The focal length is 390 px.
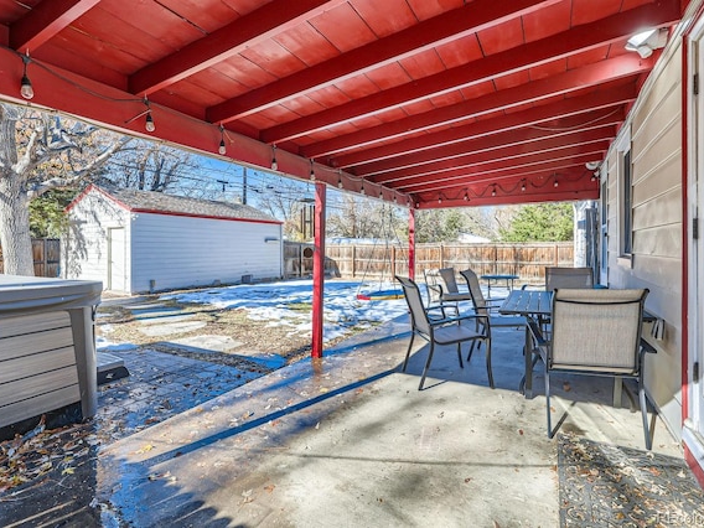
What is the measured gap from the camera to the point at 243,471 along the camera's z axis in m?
2.12

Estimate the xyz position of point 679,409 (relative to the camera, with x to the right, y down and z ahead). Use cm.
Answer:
(190, 85, 231)

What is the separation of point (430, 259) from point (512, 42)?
12.0 metres

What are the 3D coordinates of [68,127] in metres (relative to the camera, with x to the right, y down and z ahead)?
(-7.44, -3.59, 9.88)

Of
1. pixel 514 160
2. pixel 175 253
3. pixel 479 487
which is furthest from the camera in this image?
pixel 175 253

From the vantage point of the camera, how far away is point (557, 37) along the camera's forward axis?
2.49 metres

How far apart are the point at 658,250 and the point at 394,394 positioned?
2152mm

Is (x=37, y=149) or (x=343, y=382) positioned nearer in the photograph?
(x=343, y=382)

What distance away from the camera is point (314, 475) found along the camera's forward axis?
2078 mm

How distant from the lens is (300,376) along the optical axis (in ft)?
12.2

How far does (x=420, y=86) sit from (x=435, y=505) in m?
2.78

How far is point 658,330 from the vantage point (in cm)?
270

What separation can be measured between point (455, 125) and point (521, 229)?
12.7m

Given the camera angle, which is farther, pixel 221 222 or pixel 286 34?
pixel 221 222

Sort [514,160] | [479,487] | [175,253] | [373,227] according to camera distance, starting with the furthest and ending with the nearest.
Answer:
[373,227] → [175,253] → [514,160] → [479,487]

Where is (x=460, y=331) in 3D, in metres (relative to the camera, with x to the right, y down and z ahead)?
(1.02, 0.64, 3.67)

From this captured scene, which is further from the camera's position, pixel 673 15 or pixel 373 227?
pixel 373 227

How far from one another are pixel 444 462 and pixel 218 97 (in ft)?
10.0

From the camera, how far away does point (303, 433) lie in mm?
2555

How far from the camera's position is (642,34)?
2.44m

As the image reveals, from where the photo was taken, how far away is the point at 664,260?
2.55 meters

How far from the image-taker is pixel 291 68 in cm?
270

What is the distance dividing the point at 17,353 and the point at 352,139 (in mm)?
3405
